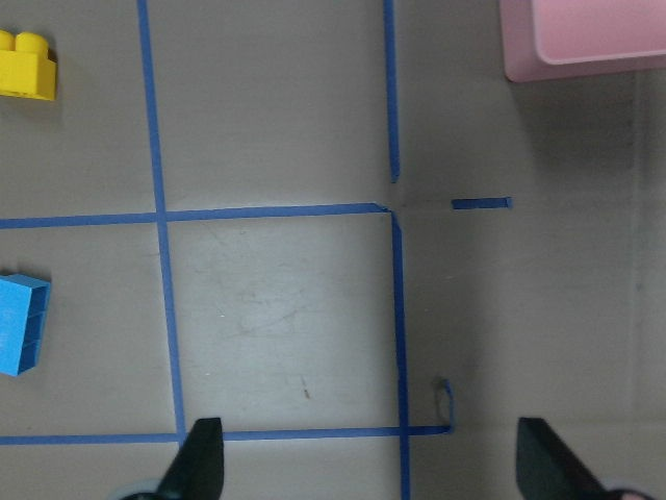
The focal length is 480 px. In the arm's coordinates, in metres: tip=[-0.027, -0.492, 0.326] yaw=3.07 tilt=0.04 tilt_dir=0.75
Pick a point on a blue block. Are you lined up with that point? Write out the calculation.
Blue block: at (24, 296)
Where the gripper would land: (356, 264)
Error right in the image ≈ -0.324 m
Error up in the image ≈ -0.022 m
Image right, in the arm's axes = (cos(yaw), sin(yaw)) = (cos(3.07), sin(3.07)) = (-0.997, 0.072)
Image up, in the arm's axes = (-sin(yaw), cos(yaw)) = (-0.072, -0.997)
Move = error right * image right + error up * image up = -0.324 * (-0.997, 0.072) + (-0.022) * (-0.072, -0.997) = (0.325, -0.001) m
Goal = tip + move = (-0.027, -0.492) + (0.325, -0.001) = (0.298, -0.493) m
Length of the move = sqrt(0.325^2 + (-0.001)^2) = 0.325 m
Lined up (within 0.02 m)? 0.325 >= 0.02, so no
